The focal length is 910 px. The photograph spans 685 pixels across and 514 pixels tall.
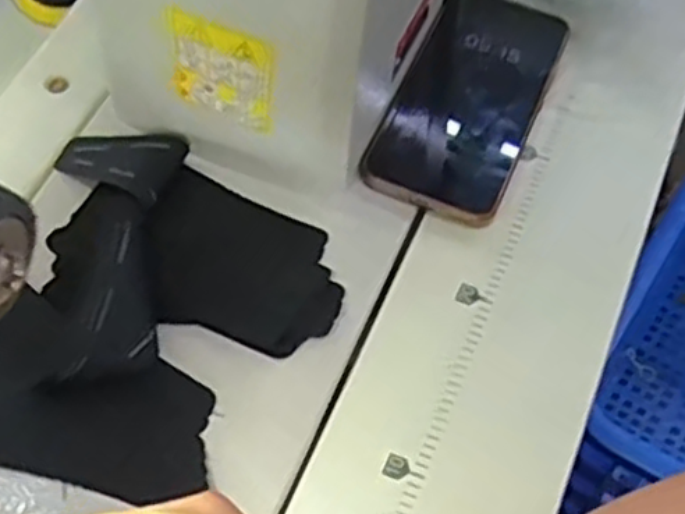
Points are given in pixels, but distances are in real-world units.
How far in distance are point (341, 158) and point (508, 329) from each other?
12.0cm

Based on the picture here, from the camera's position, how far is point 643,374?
92.9 centimetres

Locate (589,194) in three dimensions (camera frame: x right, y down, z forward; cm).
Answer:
(13.8, -3.5, 50.2)

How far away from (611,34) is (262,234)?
9.73 inches

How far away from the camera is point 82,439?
0.396 meters

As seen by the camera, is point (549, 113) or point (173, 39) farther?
point (549, 113)

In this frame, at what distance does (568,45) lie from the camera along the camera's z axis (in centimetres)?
54.6

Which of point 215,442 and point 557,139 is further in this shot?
point 557,139

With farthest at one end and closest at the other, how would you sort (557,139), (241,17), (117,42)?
(557,139), (117,42), (241,17)

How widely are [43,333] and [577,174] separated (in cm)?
29.2

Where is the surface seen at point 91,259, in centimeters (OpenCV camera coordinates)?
(-11.7, 0.2, 43.2)

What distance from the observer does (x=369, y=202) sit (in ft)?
1.590

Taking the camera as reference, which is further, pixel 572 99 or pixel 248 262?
pixel 572 99

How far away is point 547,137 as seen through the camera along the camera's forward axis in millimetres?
512

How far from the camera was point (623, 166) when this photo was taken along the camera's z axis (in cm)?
51.9

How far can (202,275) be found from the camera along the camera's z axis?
17.46 inches

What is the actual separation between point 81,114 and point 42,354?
14.2 cm

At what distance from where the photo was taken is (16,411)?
39.5cm

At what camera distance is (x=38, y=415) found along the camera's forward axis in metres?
0.396

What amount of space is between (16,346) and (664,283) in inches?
30.03

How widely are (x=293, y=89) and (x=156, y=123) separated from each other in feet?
0.323

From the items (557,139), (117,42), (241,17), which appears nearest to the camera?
(241,17)

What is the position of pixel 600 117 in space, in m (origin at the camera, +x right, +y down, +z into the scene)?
(0.151, -0.081, 0.530)
